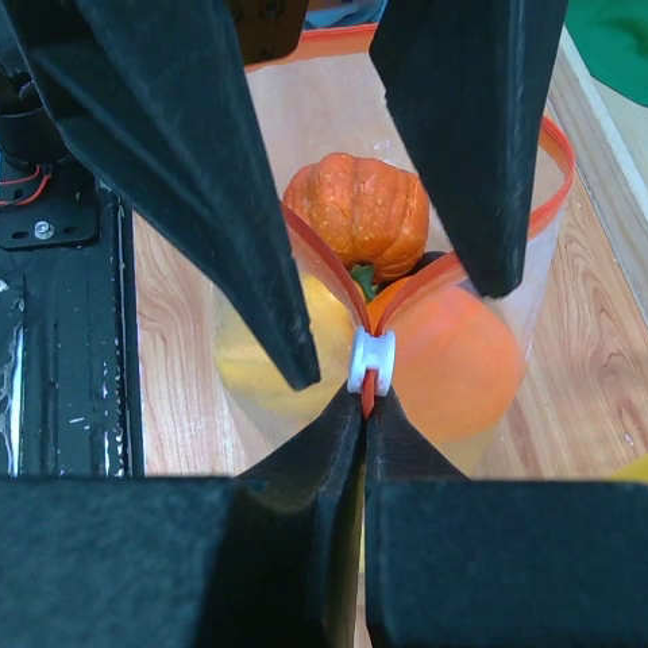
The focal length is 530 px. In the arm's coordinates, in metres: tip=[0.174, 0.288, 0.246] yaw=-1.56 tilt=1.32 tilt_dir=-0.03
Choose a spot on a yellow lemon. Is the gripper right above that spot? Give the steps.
Yellow lemon: pixel (250, 374)
Where the gripper would land: (368, 389)
Offset right in the image ≈ -0.043 m
Offset up in the image ≈ 0.037 m
Image right, in the arm's axes = (cos(yaw), sin(yaw)) = (cos(-1.56), sin(-1.56)) = (0.011, -1.000)
Image up, in the arm's axes = (-sin(yaw), cos(yaw)) = (1.000, 0.011)
Move = offset right × image right + offset up × image up = -0.043 × (0.011, -1.000) + 0.037 × (1.000, 0.011) = (0.037, 0.043) m
Goal = tip + move = (0.174, 0.288) + (0.037, 0.043) = (0.211, 0.331) m
Distance to move = √(0.037² + 0.043²) = 0.057 m
Lined up (within 0.02 m)? 0.057 ≥ 0.02, so no
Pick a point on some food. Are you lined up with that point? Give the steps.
Food: pixel (363, 205)
Where the gripper would land: (368, 389)
Offset right in the image ≈ 0.004 m
Offset up in the image ≈ 0.114 m
Image right, in the arm's axes = (cos(yaw), sin(yaw)) = (cos(-1.56), sin(-1.56)) = (0.011, -1.000)
Image up, in the arm's axes = (-sin(yaw), cos(yaw)) = (1.000, 0.011)
Move = offset right × image right + offset up × image up = 0.004 × (0.011, -1.000) + 0.114 × (1.000, 0.011) = (0.114, -0.003) m
Goal = tip + move = (0.174, 0.288) + (0.114, -0.003) = (0.288, 0.285) m
Distance to move = √(0.114² + (-0.003)²) = 0.114 m
Lined up (within 0.02 m)? 0.114 ≥ 0.02, so no
